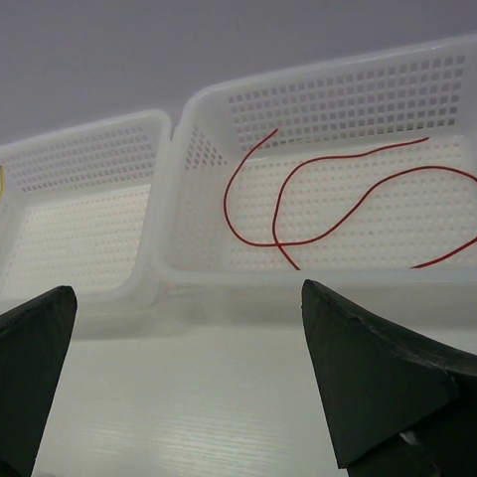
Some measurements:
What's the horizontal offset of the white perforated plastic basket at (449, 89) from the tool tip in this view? Maybe 267 mm right.
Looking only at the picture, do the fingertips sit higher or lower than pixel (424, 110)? In the picture, the fingertips appear lower than pixel (424, 110).
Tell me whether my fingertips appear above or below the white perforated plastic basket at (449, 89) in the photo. In the photo, the fingertips are below the white perforated plastic basket at (449, 89).
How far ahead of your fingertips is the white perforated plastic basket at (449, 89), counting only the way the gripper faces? That'd be 299 mm.
